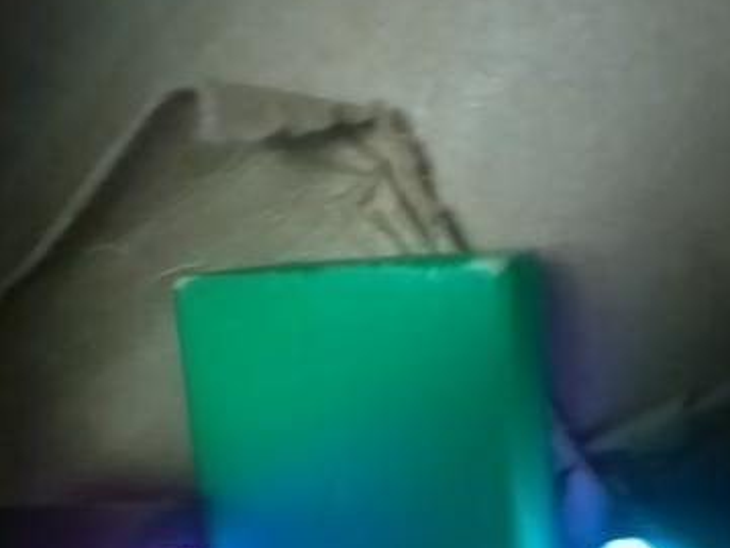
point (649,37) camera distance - 6.8 centimeters
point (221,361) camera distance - 7.4 centimeters
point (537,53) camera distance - 7.2 centimeters
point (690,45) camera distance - 6.7 centimeters
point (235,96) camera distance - 8.1 centimeters
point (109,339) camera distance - 8.8 centimeters
